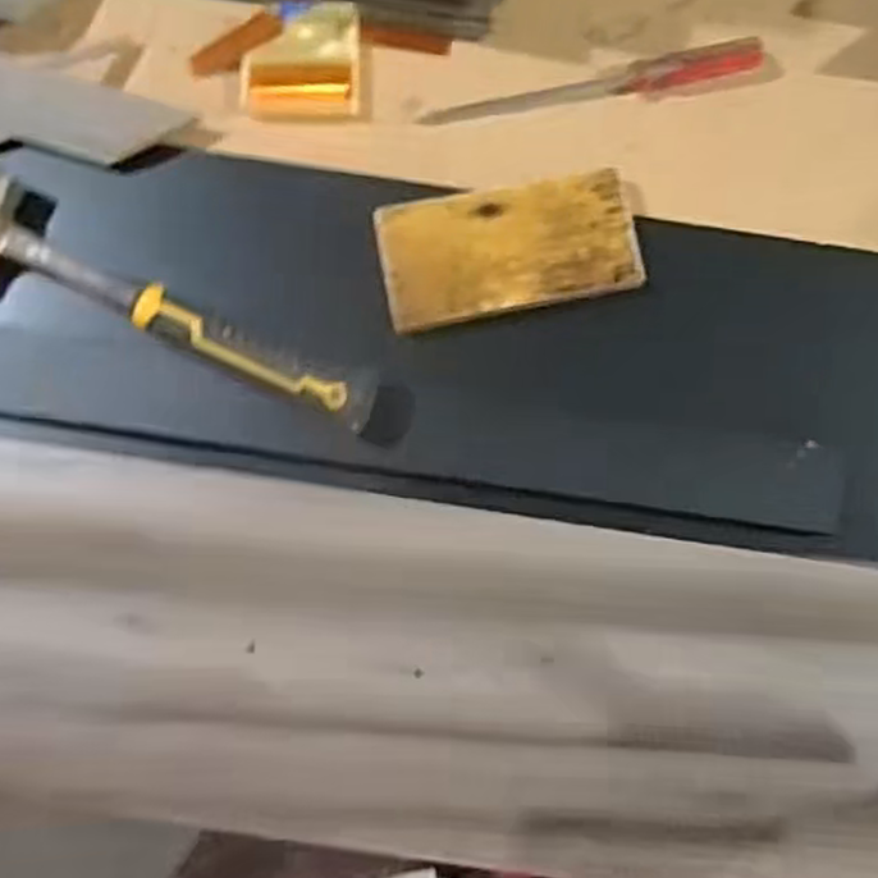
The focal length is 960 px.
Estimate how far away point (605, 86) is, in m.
0.600
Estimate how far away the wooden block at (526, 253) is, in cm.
58.8
